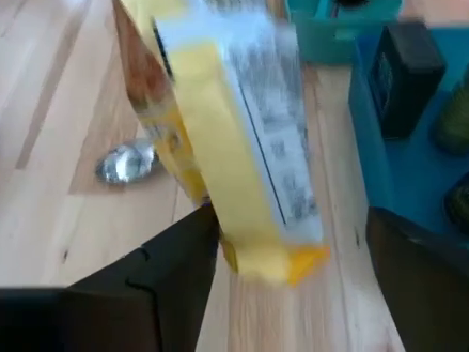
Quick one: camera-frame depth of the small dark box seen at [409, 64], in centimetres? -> It's 23 centimetres away.
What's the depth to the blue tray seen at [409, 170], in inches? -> Close to 11 inches.
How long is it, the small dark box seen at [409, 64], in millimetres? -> I'd put the small dark box seen at [409, 64] at 92 millimetres.
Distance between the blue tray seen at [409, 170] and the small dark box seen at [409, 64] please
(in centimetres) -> It comes to 9 centimetres.
